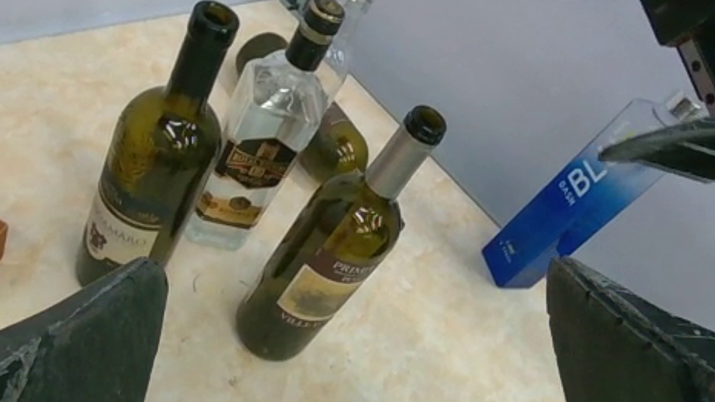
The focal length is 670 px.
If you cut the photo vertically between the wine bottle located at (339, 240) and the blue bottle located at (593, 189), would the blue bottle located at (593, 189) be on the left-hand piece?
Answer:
no
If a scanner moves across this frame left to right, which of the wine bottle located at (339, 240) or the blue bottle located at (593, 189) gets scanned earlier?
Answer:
the wine bottle
